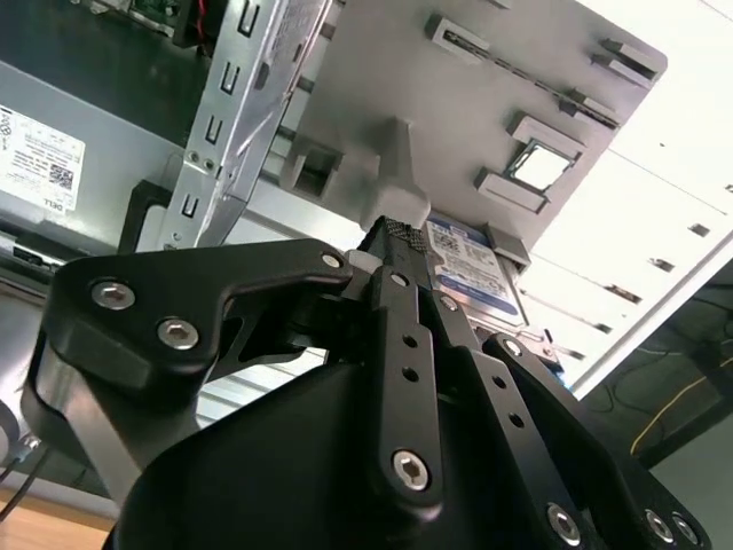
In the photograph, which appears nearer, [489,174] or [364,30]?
[364,30]

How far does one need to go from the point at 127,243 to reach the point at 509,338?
0.589 feet

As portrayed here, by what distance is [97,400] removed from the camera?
0.220 feet

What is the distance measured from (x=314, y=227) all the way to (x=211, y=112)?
0.723 ft

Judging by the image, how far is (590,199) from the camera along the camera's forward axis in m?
0.373

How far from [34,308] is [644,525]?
524 millimetres

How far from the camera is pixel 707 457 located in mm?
1616

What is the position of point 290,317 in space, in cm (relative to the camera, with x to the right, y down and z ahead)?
(-1.8, 1.1, 10.8)

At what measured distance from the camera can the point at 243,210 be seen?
1.214 ft

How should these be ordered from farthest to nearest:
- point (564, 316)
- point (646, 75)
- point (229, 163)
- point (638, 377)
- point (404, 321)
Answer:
point (638, 377)
point (564, 316)
point (646, 75)
point (229, 163)
point (404, 321)

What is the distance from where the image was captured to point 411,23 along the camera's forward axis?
0.998 ft

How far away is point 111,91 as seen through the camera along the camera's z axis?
21.0 cm

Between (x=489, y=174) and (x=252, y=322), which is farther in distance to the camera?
(x=489, y=174)

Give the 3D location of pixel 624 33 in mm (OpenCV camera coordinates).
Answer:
(177, -162, 305)

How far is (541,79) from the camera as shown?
31.7 cm

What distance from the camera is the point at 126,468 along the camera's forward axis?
63mm

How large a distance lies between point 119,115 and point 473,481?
20.2cm

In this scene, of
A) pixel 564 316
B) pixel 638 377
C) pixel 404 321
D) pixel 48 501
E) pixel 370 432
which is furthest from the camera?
pixel 638 377

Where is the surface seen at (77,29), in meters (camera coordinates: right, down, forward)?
(-0.157, -0.134, 0.246)

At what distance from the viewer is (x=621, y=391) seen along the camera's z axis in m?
1.590

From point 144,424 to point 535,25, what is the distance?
33.3 cm

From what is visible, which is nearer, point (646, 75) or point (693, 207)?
point (646, 75)
